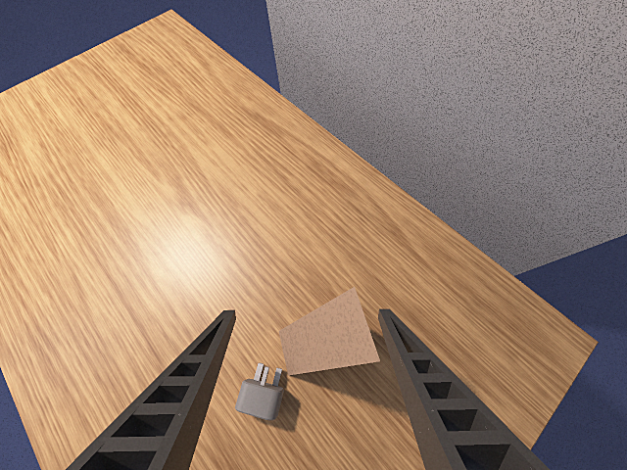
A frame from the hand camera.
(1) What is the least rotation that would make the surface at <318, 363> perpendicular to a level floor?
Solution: approx. 27°
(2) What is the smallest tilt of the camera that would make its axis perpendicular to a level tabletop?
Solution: approx. 23°
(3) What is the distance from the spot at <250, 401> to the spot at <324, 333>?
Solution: approx. 11.9 cm
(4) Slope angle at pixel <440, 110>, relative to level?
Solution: approx. 90°
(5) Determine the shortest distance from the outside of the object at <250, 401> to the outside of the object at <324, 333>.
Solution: approx. 0.6 cm
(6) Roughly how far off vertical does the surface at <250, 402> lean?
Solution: approx. 90°
